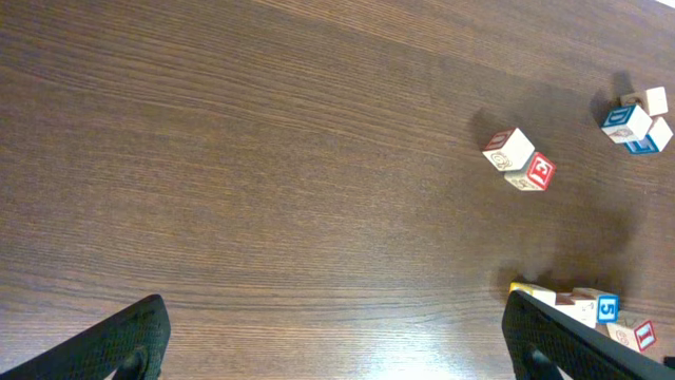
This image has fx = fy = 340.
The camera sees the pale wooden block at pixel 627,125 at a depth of 38.5 centimeters.
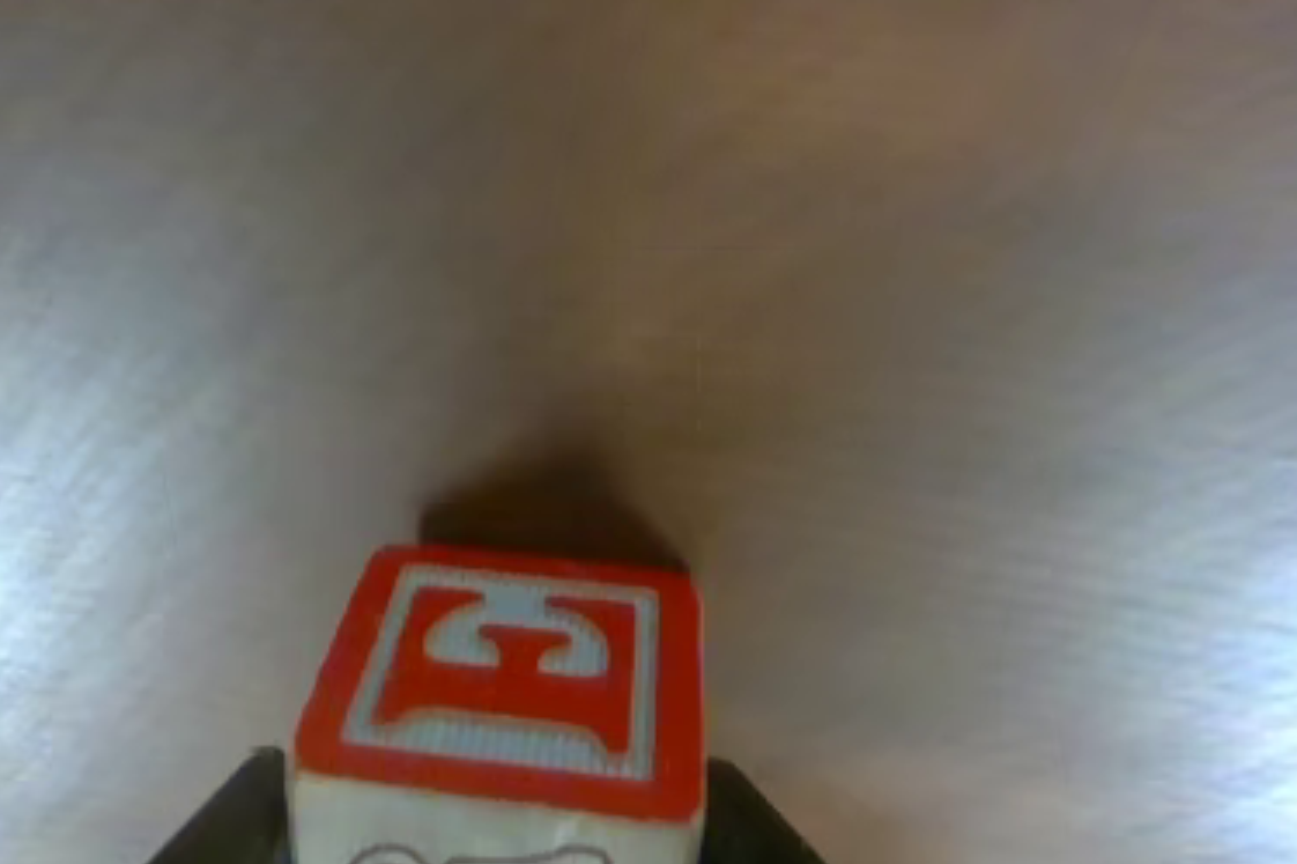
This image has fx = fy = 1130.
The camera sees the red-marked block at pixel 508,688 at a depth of 9.0 centimeters.
